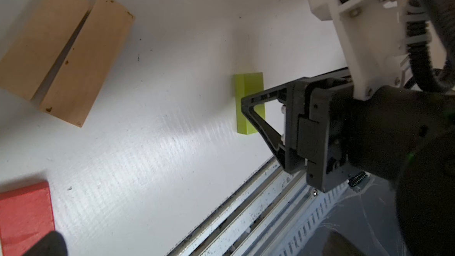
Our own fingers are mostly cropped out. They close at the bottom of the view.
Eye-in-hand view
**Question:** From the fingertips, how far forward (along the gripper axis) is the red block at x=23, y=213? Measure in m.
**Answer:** The forward offset of the red block at x=23, y=213 from the gripper's fingertips along the gripper's axis is 0.051 metres.

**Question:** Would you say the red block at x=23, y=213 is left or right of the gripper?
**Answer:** Relative to the gripper, the red block at x=23, y=213 is on the left.

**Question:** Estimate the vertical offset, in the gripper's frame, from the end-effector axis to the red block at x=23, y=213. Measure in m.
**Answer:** For the arm to point straight at the red block at x=23, y=213, its up/down shift in the gripper's frame is 0.045 metres down.

